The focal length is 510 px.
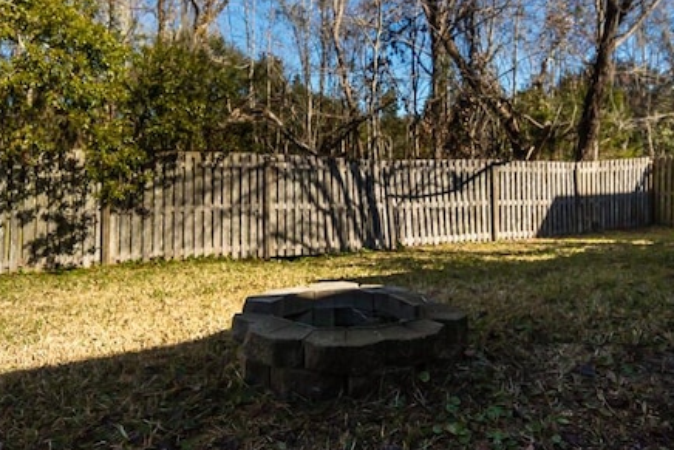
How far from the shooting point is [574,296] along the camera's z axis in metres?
4.44

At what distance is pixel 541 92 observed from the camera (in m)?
13.2

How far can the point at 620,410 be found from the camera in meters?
2.43

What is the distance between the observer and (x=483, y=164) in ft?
31.7

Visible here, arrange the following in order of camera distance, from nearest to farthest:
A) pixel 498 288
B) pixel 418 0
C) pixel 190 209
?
1. pixel 498 288
2. pixel 190 209
3. pixel 418 0

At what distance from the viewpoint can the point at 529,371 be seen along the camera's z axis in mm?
2814

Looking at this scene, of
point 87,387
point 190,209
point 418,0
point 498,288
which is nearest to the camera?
point 87,387

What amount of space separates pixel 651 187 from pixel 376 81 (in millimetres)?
6729

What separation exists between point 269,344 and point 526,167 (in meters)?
8.70

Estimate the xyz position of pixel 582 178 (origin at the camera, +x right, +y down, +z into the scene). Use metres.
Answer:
(5.14, -0.99, 10.65)

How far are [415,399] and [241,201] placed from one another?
5.54 meters

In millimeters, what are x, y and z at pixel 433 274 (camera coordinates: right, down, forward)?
(1111, 556, 5907)

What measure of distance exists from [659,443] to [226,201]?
6.22 m

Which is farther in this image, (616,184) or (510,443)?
(616,184)

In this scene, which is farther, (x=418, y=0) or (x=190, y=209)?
(x=418, y=0)

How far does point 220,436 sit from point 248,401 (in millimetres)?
300

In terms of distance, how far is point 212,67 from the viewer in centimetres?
733

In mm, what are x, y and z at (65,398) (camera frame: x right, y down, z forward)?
(-1407, 891, 2702)

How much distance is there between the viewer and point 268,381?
8.67 ft

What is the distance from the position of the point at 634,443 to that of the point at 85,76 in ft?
20.4

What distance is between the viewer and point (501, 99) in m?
11.4

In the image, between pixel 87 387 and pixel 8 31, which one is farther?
pixel 8 31

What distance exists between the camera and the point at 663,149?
1867 centimetres
